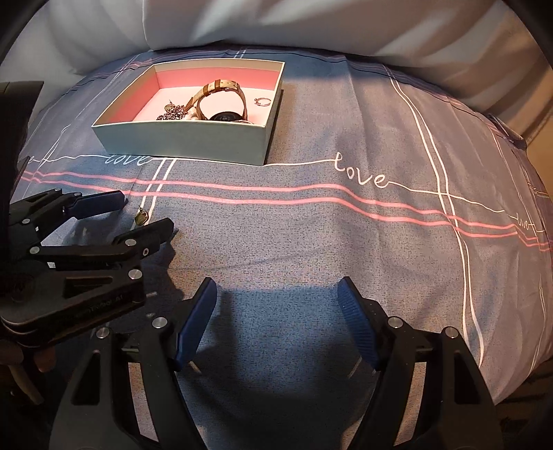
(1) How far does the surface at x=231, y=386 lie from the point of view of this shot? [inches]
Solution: Roughly 4.1 in from the viewpoint.
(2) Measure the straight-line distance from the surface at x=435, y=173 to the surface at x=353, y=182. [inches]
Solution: Looks like 5.0 in.
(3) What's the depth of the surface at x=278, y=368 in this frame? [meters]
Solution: 0.112 m.
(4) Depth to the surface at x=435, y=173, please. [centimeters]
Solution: That's 20.1 cm.
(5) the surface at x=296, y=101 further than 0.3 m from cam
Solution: no
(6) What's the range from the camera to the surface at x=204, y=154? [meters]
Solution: It's 0.191 m away.
